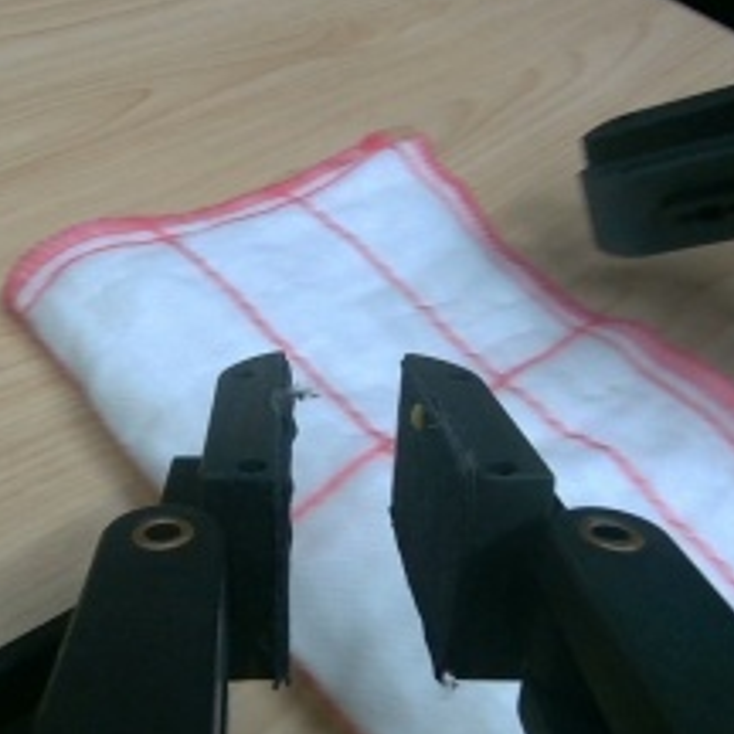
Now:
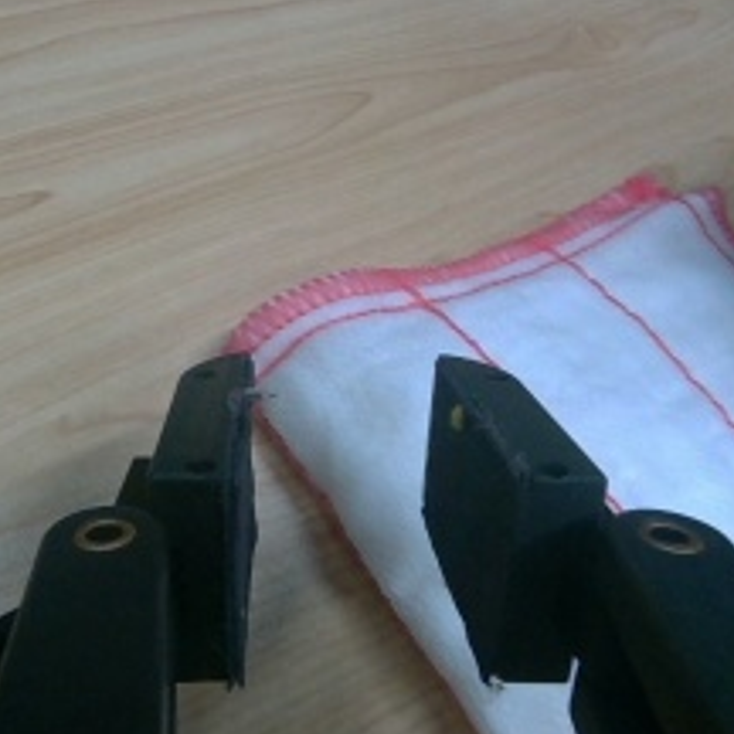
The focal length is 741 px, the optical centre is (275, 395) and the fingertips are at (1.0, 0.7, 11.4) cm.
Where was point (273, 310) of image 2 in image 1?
[37, 252]
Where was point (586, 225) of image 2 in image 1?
[319, 173]
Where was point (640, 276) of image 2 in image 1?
[361, 208]
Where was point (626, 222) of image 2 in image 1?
[351, 167]
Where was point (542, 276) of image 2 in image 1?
[276, 214]
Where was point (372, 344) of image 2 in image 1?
[114, 267]
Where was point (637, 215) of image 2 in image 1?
[359, 161]
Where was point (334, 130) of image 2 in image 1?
[116, 121]
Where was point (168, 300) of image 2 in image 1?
out of view
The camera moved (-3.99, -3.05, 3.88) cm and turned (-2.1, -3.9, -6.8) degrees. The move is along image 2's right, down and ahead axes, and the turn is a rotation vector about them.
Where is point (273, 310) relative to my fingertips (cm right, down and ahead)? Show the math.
In image 1: (37, 252)
Lens distortion: small
Corrected for the turn = (37, 252) rotated by (2.1, 3.9, 6.8) degrees = (110, 203)
Parallax in x = 110 − 273 = -163 px
Pixels from centre = 110 − 275 = -165 px
Depth = (focal length × move right − pixels from centre × move ahead) ÷ parallax = (741 × (-3.99) − (-165) × 3.88) ÷ (-163) = (-2956.59 − (-640.2)) ÷ (-163) = -2316.39 ÷ (-163) = 14.2 cm
Right of the camera = (x − centre x) × depth ÷ focal length = (273 − 275) × 14.2 ÷ 741 = 0.0 cm
Down from the camera = (y − centre y) × depth ÷ focal length = (310 − 395) × 14.2 ÷ 741 = -1.6 cm
From the fingertips = (right, down, depth) − fingertips = (0.0, -1.6, 14.2) − (1.0, 0.7, 11.4) = (-1.0, -2.3, 2.8) cm
Between the fingers? no
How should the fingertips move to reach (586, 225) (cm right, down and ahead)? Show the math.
In image 1: (319, 173)
Lens distortion: small
Corrected for the turn = (319, 173) rotated by (2.1, 3.9, 6.8) degrees = (399, 151)
Parallax in x = 399 − 586 = -187 px
Pixels from centre = 399 − 275 = 124 px
Depth = (focal length × move right − pixels from centre × move ahead) ÷ parallax = (741 × (-3.99) − 124 × 3.88) ÷ (-187) = (-2956.59 − 481.12) ÷ (-187) = -3437.71 ÷ (-187) = 18.4 cm
Right of the camera = (x − centre x) × depth ÷ focal length = (586 − 275) × 18.4 ÷ 741 = 7.7 cm
Down from the camera = (y − centre y) × depth ÷ focal length = (225 − 395) × 18.4 ÷ 741 = -4.2 cm
From the fingertips = (right, down, depth) − fingertips = (7.7, -4.2, 18.4) − (1.0, 0.7, 11.4) = (6.7, -4.9, 7.0) cm
Between the fingers? no
